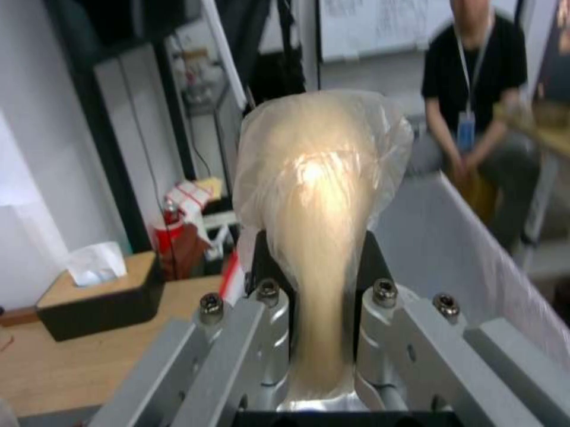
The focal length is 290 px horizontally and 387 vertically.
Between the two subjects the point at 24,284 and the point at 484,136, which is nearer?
the point at 24,284

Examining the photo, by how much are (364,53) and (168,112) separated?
1.463 meters

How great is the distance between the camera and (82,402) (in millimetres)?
523

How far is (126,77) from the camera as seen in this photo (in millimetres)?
869

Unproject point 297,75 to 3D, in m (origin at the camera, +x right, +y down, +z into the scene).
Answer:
(0.071, -0.581, 1.598)

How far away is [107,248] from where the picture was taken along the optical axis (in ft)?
2.015

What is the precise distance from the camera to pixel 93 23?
57.6 cm

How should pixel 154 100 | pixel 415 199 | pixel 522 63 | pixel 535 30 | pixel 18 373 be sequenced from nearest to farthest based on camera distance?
pixel 415 199, pixel 18 373, pixel 154 100, pixel 522 63, pixel 535 30

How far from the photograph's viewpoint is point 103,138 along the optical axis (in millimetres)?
706

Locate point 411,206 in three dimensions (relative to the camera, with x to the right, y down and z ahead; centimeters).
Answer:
(14.9, -0.7, 33.8)

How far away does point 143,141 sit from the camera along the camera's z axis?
3.155 feet

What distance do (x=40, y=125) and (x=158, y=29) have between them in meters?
0.349

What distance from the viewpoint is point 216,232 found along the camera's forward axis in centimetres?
111.7

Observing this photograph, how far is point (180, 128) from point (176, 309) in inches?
28.84

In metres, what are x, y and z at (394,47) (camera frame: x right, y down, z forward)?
(0.777, -0.888, 2.031)

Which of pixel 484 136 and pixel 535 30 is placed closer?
pixel 484 136

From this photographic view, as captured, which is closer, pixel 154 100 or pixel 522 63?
pixel 154 100

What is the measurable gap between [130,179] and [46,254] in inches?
10.91

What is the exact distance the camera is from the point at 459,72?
56.48 inches

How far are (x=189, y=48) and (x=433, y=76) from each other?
1714 mm

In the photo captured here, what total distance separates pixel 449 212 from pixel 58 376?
72.2 centimetres

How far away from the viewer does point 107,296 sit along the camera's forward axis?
0.598m

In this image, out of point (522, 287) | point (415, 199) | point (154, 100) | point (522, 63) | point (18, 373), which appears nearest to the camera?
point (522, 287)
